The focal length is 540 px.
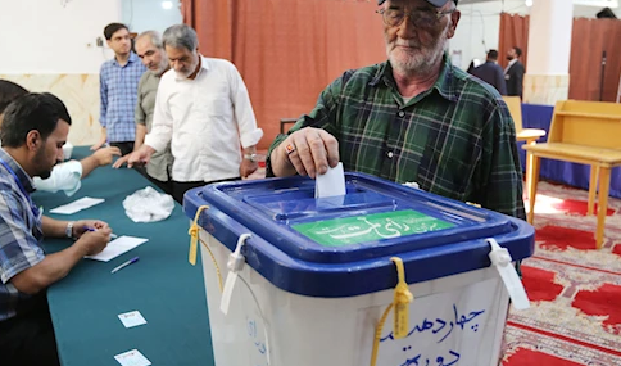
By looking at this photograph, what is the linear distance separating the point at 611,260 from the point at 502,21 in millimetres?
7202

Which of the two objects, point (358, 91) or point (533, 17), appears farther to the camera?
point (533, 17)

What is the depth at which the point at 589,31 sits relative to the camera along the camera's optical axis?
955 cm

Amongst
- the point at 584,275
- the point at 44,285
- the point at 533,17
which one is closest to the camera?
the point at 44,285

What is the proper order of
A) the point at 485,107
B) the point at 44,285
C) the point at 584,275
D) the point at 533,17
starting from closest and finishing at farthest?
1. the point at 485,107
2. the point at 44,285
3. the point at 584,275
4. the point at 533,17

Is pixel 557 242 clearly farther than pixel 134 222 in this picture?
Yes

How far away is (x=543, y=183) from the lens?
18.6 ft

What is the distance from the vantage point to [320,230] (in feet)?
2.13

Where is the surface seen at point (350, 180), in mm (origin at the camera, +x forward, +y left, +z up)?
(994, -74, 5)

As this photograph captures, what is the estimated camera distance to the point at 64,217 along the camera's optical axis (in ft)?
7.37

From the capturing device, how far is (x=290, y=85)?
6789mm

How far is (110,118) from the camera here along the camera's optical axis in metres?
3.91

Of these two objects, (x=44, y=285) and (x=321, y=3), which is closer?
(x=44, y=285)

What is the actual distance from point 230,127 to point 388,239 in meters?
2.41

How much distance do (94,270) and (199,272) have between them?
0.34 m

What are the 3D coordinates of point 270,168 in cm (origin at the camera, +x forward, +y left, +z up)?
(111, 8, 3)

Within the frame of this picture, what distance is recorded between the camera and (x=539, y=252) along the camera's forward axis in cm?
360

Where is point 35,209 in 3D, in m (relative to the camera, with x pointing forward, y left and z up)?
(1.85, 0.94, -0.09)

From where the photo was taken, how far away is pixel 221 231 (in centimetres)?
69

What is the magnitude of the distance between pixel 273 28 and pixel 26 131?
5.18 meters

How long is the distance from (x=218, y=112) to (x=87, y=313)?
5.36 ft

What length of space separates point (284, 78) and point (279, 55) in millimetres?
287

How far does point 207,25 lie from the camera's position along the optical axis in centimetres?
616
